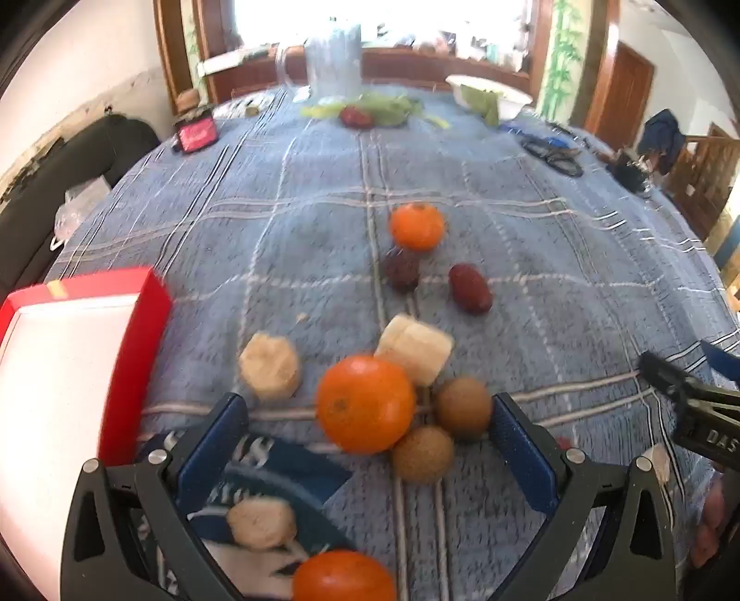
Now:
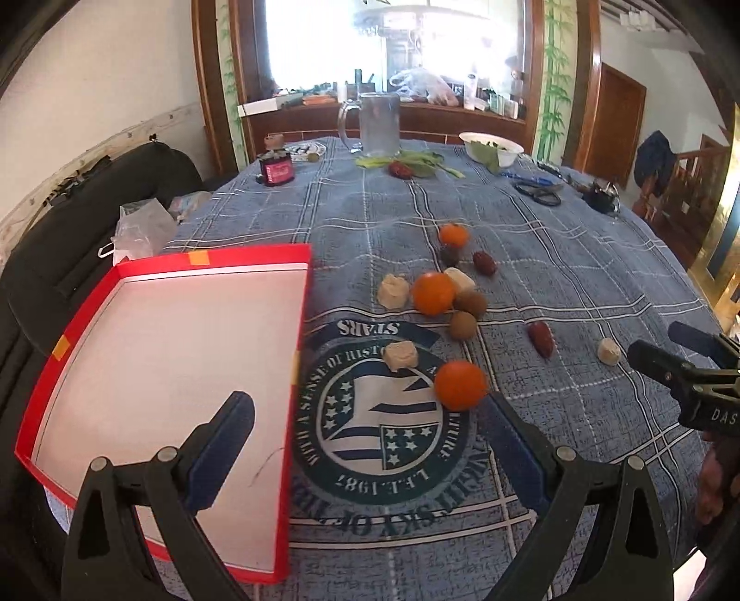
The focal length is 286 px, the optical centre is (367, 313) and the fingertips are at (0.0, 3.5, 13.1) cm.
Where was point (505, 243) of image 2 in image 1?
[511, 240]
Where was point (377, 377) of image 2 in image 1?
[221, 545]
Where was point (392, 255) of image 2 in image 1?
[295, 272]
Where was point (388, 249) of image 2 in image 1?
[289, 259]
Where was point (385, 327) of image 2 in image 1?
[247, 447]
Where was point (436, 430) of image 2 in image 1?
out of view
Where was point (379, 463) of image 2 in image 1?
out of view
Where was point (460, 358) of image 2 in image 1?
[380, 534]
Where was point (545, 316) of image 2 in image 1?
[573, 409]
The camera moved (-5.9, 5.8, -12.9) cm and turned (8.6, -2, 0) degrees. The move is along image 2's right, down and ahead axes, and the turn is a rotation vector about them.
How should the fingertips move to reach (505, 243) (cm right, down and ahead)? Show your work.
Match in image 1: (511, 240)
Lens distortion: too large to triangulate
Estimated depth ~ 29.8 cm
Right of the camera ~ 16.0 cm
Down from the camera ~ -8.1 cm
From the fingertips = (right, down, depth) - fingertips = (16.0, -8.1, 29.8) - (0.0, 3.5, 13.1) = (16.0, -11.6, 16.7) cm
If I closed now, would that point be between the fingertips? no
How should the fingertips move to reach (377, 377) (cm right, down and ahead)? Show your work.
Match in image 1: (221, 545)
Lens distortion: too large to triangulate
Estimated depth ~ 18.8 cm
Right of the camera = (x - centre x) * depth / focal length = (377 - 367) * 18.8 / 286 = 0.7 cm
Down from the camera = (y - centre y) * depth / focal length = (377 - 313) * 18.8 / 286 = 4.2 cm
From the fingertips = (right, down, depth) - fingertips = (0.7, 4.2, 18.8) - (0.0, 3.5, 13.1) = (0.7, 0.7, 5.7) cm
If I closed now, would that point be between the fingertips? no
